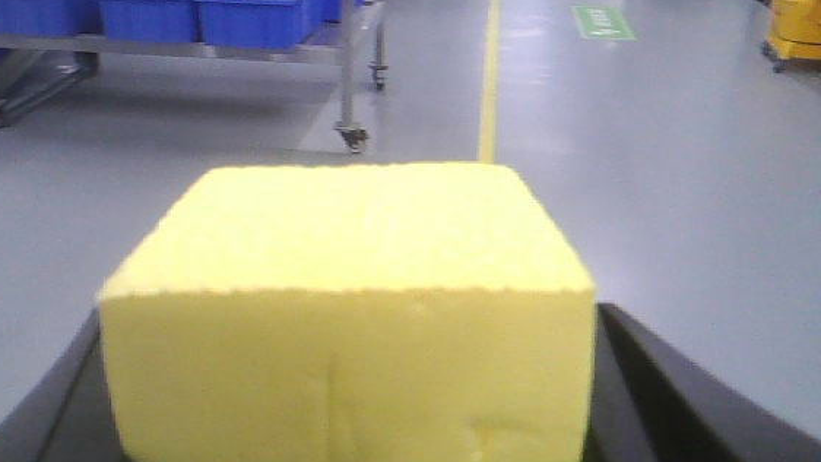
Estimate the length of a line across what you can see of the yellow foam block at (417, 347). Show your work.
Actual size ≈ 5.4 cm
Endpoints: (102, 347), (593, 347)
Size in the image = 593 - 102 = 491 px
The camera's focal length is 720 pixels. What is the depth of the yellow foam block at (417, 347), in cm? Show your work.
Depth = focal length * actual size / size in the image = 720 * 5.4 / 491 = 7.9 cm
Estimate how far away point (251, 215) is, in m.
0.09
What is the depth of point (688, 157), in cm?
248.9
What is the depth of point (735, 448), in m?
0.07
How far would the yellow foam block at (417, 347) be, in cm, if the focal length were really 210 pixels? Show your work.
Depth = focal length * actual size / size in the image = 210 * 5.4 / 491 = 2.3 cm
